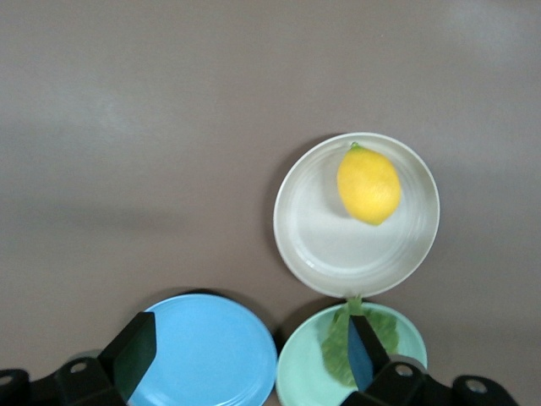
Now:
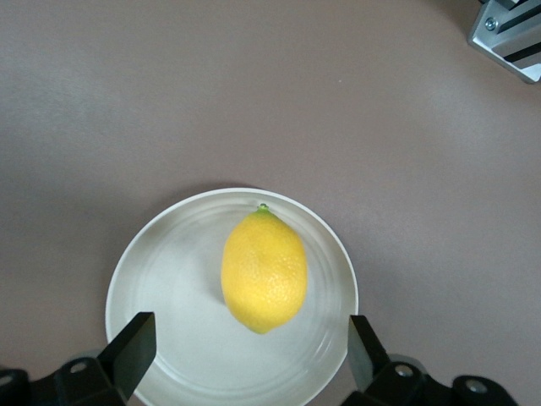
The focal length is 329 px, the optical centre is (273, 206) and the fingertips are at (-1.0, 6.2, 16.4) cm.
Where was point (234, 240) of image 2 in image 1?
[344, 170]
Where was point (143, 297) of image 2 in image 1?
[291, 228]
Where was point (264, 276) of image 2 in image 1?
[373, 186]
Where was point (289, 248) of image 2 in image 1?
[383, 164]
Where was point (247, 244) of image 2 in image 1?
[355, 170]
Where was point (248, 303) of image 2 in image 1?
[366, 205]
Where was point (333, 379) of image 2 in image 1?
[432, 247]
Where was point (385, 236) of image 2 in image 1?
[446, 139]
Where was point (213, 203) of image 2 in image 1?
[319, 153]
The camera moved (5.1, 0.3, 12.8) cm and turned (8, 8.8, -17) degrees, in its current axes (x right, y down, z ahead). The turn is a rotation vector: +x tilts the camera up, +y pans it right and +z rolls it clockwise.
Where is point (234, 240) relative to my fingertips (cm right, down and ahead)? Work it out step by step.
In image 1: (344, 170)
Lens distortion: small
With the camera's turn undone = (344, 170) rotated by (-8, -8.8, 17) degrees = (293, 230)
Parallax in x = 293 - 234 = 59 px
Pixels from centre = 293 - 273 = 20 px
Depth = (focal length * move right - pixels from centre * move ahead) / parallax = (329 * 5.1 - 20 * 12.8) / 59 = (1677.9 - 256) / 59 = 1421.9 / 59 = 24.1 cm
Right of the camera = (x - centre x) * depth / focal length = (234 - 273) * 24.1 / 329 = -2.9 cm
Down from the camera = (y - centre y) * depth / focal length = (240 - 206) * 24.1 / 329 = 2.5 cm
From the fingertips = (right, down, depth) - fingertips = (-2.9, 2.5, 24.1) - (-1.0, 6.2, 16.4) = (-1.9, -3.7, 7.7) cm
Between the fingers? no
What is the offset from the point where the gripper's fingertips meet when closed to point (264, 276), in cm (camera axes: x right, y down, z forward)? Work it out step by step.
In image 1: (373, 186)
Lens distortion: small
With the camera's turn undone = (373, 186) rotated by (-8, -8.8, 17) degrees = (316, 253)
Parallax in x = 316 - 264 = 52 px
Pixels from centre = 316 - 273 = 43 px
Depth = (focal length * move right - pixels from centre * move ahead) / parallax = (329 * 5.1 - 43 * 12.8) / 52 = (1677.9 - 550.4) / 52 = 1127.5 / 52 = 21.7 cm
Right of the camera = (x - centre x) * depth / focal length = (264 - 273) * 21.7 / 329 = -0.6 cm
Down from the camera = (y - centre y) * depth / focal length = (276 - 206) * 21.7 / 329 = 4.6 cm
From the fingertips = (right, down, depth) - fingertips = (-0.6, 4.6, 21.7) - (-1.0, 6.2, 16.4) = (0.4, -1.6, 5.3) cm
Between the fingers? no
